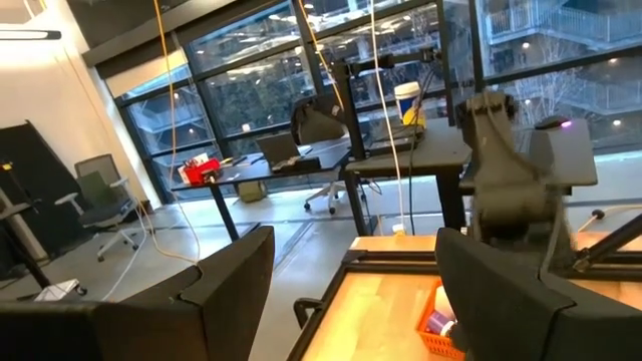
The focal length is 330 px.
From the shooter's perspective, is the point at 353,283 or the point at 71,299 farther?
the point at 71,299

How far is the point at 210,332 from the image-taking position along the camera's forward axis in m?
0.062

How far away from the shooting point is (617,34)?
270.2 cm

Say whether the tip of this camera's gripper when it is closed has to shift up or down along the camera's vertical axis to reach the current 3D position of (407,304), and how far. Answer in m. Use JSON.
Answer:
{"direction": "down", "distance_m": 0.248}

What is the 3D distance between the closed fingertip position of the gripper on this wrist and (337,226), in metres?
3.030

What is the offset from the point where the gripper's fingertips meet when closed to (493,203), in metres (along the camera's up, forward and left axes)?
(-0.001, 0.218, -0.161)

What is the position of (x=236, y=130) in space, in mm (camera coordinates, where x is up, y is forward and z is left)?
(710, 4358, 1180)

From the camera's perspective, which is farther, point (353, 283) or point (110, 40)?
point (110, 40)

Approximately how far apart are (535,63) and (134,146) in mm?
5216

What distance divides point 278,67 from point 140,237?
2.797 m

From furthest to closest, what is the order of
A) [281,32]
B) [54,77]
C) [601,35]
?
[54,77] → [281,32] → [601,35]

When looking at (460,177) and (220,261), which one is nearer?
(220,261)

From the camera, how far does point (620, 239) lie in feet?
1.945

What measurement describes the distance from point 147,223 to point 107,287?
1559 millimetres

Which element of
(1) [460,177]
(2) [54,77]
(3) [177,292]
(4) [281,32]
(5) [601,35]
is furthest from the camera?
(2) [54,77]

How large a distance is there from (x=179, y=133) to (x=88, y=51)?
1.542m

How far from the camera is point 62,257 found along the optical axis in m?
4.202

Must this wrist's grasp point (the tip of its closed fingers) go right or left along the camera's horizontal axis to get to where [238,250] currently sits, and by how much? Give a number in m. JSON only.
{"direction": "left", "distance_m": 0.032}

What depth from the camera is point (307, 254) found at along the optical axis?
9.145ft

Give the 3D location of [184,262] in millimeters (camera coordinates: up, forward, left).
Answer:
(-783, 3221, 1396)

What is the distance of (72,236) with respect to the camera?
4.071 metres

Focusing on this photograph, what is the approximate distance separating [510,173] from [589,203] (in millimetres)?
2768

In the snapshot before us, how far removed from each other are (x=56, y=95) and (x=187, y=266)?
294.2 cm

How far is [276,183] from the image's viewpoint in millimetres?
4434

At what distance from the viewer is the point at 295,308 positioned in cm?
76.9

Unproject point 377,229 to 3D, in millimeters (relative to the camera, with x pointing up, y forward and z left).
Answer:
(-391, 2795, -461)

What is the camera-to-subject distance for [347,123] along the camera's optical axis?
128.7cm
